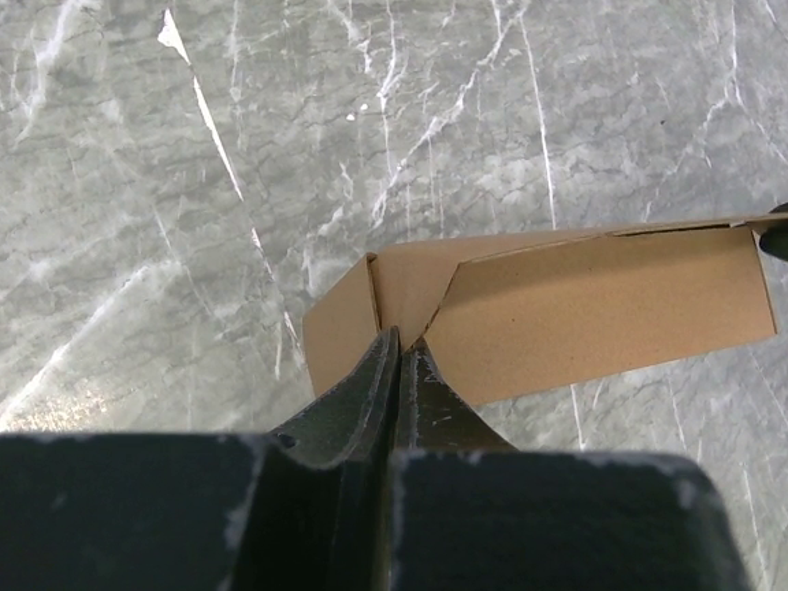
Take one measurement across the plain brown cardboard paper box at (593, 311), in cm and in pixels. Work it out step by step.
Actual size ≈ 19.6 cm
Opposite edges: (304, 334), (770, 298)
Size in the image = √((770 - 304)² + (334 - 298)²) = 467 px
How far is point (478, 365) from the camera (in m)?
0.17
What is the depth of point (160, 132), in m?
0.23
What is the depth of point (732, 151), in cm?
41.8
